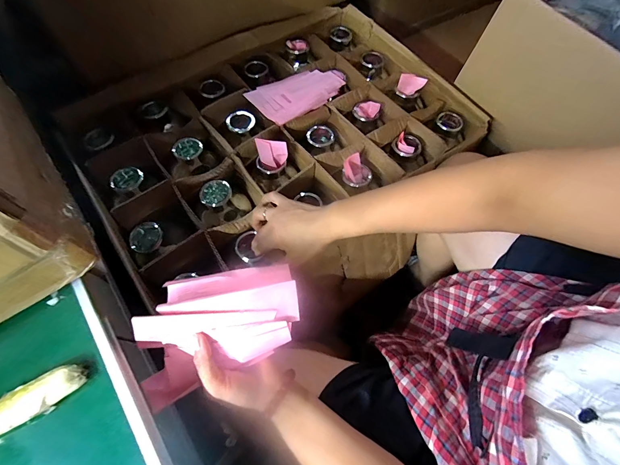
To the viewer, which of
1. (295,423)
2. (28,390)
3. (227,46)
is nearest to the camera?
(28,390)

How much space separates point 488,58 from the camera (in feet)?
1.819

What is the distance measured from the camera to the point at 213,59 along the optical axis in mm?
676

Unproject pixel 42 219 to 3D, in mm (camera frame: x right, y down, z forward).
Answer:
(-203, -10, 245)

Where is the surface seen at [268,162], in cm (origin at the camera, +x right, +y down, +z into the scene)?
(-7.4, -12.4, 57.2)

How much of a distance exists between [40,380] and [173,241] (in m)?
0.290

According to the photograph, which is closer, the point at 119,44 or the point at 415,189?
the point at 415,189

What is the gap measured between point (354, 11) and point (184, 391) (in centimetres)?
82.7

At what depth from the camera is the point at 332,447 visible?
0.315 metres

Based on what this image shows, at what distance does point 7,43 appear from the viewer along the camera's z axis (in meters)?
0.545

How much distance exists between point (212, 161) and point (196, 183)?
0.087m

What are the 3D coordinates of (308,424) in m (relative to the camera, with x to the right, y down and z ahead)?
(-0.001, 0.194, 0.324)

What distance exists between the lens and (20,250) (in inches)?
9.23

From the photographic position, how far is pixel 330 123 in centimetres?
65.5

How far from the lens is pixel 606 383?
0.692 ft

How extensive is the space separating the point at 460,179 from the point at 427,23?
3.314ft

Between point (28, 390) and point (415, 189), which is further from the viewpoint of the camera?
point (415, 189)

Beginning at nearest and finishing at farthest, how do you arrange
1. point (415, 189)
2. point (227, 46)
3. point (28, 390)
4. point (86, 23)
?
point (28, 390) < point (415, 189) < point (86, 23) < point (227, 46)

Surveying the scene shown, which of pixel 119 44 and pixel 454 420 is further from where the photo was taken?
pixel 119 44

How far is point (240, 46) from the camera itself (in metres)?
0.695

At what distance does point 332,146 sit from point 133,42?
425 millimetres

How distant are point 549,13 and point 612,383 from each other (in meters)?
0.536

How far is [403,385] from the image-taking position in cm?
40.4
